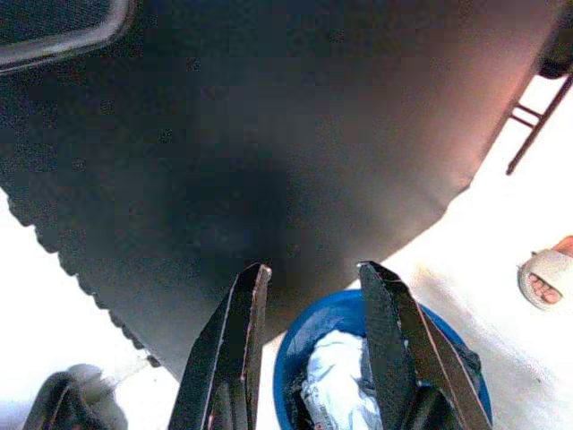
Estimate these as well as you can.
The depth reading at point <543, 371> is seventy-seven centimetres.
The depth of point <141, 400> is seventy-three centimetres.
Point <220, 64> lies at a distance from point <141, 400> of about seventy-one centimetres.
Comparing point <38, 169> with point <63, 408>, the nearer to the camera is point <38, 169>.
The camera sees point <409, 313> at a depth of eight centimetres.
